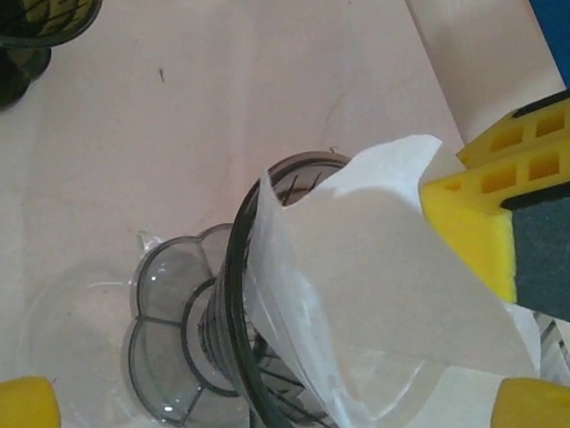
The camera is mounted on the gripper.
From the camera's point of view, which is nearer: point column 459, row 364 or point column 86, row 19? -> point column 459, row 364
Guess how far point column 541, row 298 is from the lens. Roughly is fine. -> 0.14m
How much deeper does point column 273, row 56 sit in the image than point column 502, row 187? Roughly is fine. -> 0.33m
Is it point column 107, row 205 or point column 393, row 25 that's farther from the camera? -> point column 393, row 25
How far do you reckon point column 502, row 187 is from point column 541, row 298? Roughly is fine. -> 0.03m
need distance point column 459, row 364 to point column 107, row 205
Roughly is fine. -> 0.23m
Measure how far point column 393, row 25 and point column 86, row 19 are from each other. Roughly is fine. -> 0.49m
